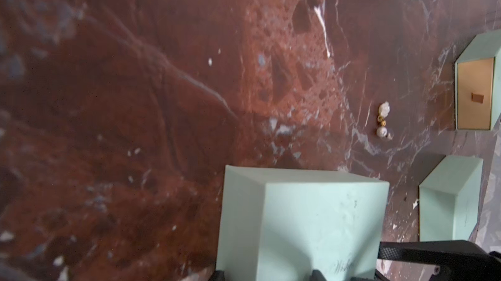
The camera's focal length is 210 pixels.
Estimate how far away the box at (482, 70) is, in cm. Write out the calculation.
True span ~ 12.2 cm
Opposite edges: (477, 129), (486, 32)
Span in the image = sqrt((486 - 477)**2 + (129 - 32)**2) = 97 px
Distance = focal length * true span / span in the image = 210 * 12.2 / 97 = 26.4 cm
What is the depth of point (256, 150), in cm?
11.2
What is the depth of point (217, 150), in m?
0.100
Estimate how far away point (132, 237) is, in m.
0.084
